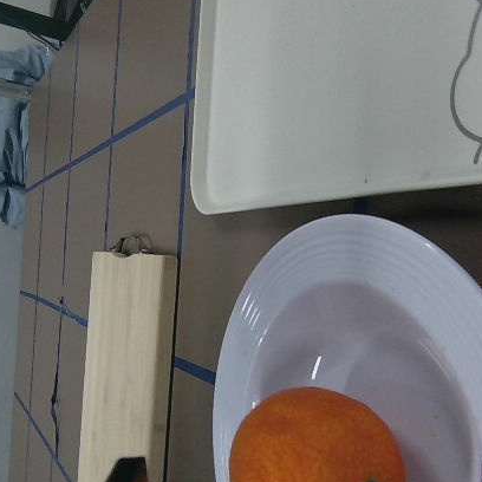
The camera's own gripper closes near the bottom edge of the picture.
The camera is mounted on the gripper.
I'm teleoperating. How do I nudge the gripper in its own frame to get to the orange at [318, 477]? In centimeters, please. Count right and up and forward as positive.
[0.5, -2.5, 4.5]
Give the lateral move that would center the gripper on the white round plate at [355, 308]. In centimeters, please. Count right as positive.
2.7
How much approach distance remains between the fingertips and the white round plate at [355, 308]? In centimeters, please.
10.0
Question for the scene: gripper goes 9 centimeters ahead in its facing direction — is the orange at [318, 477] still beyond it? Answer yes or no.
No.
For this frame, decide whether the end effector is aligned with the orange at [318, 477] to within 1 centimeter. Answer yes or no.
No.
